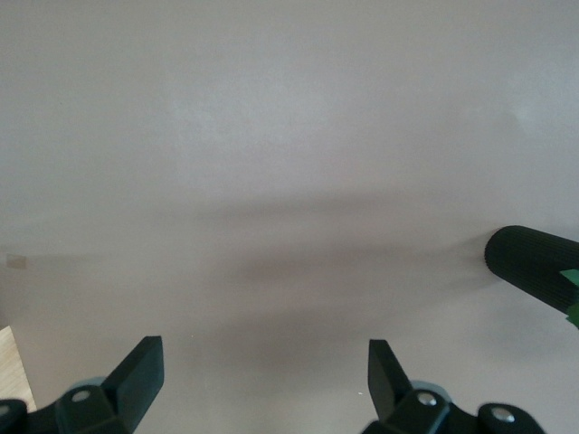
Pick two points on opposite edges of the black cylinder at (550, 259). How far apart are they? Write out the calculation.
True size ≈ 9.1 cm
Endpoints: (528, 293), (564, 238)
Apparent size = sqrt((564 - 528)^2 + (293 - 238)^2) = 66 px
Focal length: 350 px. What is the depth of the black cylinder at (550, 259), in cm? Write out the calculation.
Depth = focal length * true size / apparent size = 350 * 9.1 / 66 = 48.3 cm
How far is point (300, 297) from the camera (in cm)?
59.7
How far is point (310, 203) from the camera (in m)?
0.570
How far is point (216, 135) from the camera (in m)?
0.542
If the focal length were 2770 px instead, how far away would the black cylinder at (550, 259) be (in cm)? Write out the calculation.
Depth = focal length * true size / apparent size = 2770 * 9.1 / 66 = 381.9 cm
